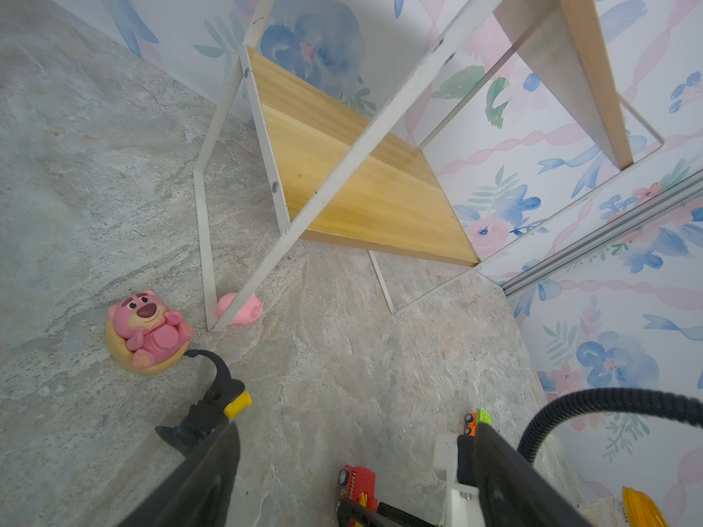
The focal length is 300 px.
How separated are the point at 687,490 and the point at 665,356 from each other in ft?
0.748

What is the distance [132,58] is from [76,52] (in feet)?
0.216

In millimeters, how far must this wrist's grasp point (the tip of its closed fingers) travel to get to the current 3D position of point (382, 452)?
296

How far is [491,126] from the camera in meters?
0.562

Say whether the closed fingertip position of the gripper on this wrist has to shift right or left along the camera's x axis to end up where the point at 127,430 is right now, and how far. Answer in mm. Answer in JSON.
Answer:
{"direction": "left", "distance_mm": 166}

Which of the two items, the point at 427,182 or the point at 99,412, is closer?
the point at 99,412

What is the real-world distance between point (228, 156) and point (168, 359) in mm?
291

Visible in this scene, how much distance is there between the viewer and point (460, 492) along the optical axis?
0.208m

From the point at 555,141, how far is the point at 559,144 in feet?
0.048

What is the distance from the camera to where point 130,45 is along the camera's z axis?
16.98 inches

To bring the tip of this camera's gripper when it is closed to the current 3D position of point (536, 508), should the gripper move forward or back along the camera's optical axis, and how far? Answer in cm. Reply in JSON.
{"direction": "back", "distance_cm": 3.3}

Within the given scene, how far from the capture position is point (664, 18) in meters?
0.453

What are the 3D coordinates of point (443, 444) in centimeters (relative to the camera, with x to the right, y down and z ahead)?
(7.2, 13.3, 22.8)

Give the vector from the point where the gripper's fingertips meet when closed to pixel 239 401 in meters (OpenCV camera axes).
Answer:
(-0.093, 0.054, 0.150)

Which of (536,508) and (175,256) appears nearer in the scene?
(536,508)

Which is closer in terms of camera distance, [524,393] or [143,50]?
[143,50]

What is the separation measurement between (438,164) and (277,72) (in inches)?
16.12

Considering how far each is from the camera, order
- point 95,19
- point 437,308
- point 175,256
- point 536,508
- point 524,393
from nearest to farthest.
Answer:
1. point 536,508
2. point 175,256
3. point 95,19
4. point 437,308
5. point 524,393

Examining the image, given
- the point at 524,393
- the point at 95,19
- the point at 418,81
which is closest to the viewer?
the point at 418,81

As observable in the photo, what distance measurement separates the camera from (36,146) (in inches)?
11.03

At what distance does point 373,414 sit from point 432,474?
0.352ft

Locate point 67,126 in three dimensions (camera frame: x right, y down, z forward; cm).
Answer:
(-29.0, -13.2, 30.9)

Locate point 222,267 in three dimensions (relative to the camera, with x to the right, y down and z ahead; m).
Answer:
(-0.146, 0.005, 0.336)

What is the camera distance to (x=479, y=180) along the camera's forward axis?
65.0 cm

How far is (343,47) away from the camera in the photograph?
460 millimetres

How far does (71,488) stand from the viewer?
0.188 m

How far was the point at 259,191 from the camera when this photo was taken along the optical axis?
1.437 feet
